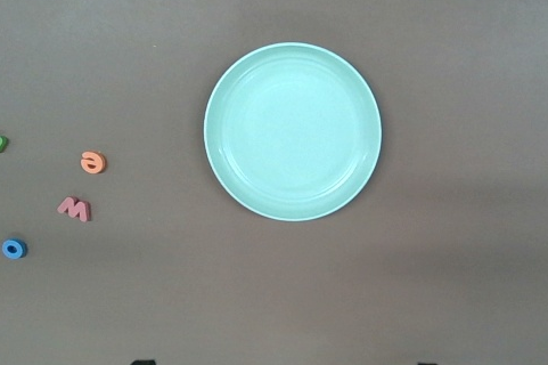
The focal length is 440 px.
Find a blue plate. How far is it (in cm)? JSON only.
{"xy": [292, 114], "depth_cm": 50.7}
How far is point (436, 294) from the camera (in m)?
0.58
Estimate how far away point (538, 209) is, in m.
0.55
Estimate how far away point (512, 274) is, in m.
0.58
